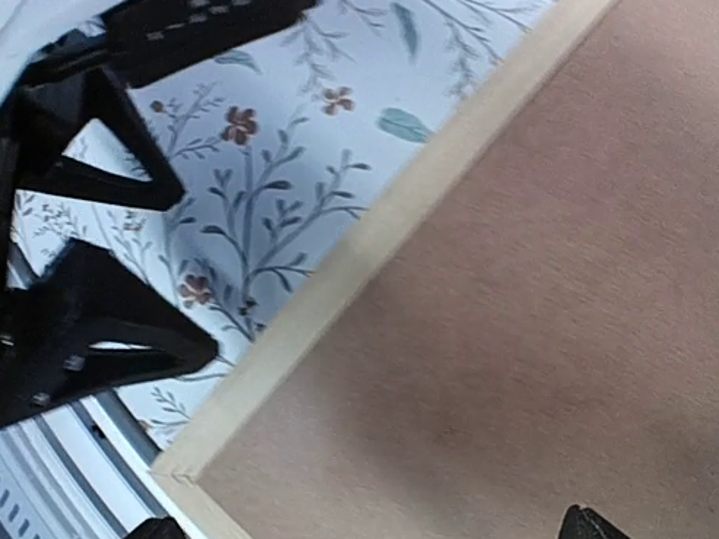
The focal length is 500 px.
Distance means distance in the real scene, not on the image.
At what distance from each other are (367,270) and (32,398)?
11.4 cm

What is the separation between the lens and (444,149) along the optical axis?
0.170 m

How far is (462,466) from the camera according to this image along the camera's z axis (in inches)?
6.15

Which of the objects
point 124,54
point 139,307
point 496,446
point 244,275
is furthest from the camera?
point 244,275

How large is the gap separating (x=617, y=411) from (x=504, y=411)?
4.0 centimetres

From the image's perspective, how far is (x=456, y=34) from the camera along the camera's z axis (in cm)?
20.1

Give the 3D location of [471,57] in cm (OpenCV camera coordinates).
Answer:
(4.8, -9.2, 19.9)

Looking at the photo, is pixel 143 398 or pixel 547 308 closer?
pixel 547 308

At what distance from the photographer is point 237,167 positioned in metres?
0.213

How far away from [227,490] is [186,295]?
8.7cm

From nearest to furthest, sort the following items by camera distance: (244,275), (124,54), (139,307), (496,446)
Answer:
(124,54)
(139,307)
(496,446)
(244,275)

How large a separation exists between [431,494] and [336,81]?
6.75 inches

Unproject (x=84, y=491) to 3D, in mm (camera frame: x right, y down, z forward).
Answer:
(-143, 113, 212)

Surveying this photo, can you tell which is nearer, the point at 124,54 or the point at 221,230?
the point at 124,54

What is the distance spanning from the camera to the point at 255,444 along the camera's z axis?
0.554ft

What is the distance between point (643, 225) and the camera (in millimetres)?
154

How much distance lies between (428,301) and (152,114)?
0.546 feet

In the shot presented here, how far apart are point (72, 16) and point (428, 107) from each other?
0.146 m

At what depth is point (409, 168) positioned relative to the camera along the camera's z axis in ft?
0.566

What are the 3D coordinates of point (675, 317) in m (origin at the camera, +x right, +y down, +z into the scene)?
(0.110, 0.016, 0.149)

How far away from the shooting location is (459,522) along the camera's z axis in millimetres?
154

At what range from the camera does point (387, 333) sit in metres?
0.165

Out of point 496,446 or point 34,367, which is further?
point 496,446
